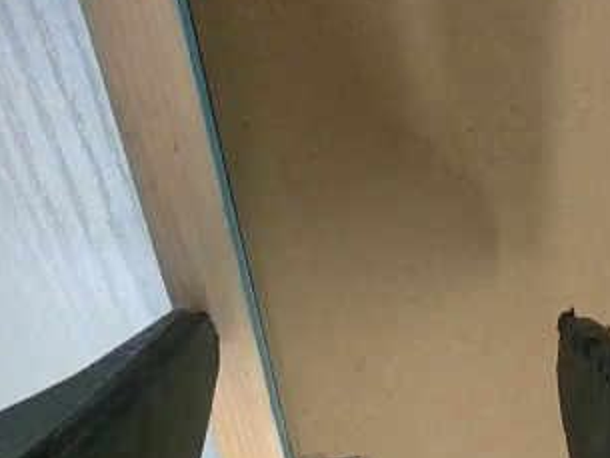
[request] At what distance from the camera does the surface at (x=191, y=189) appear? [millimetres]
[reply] 142
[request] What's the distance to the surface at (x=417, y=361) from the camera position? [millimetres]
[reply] 178
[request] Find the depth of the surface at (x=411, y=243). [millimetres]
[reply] 161
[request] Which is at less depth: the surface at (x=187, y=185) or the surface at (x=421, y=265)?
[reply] surface at (x=187, y=185)
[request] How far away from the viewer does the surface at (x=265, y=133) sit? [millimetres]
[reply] 148
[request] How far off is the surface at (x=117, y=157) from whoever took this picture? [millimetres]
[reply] 157
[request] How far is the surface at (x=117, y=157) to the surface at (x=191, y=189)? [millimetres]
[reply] 23
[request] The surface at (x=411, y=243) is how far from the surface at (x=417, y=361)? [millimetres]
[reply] 32
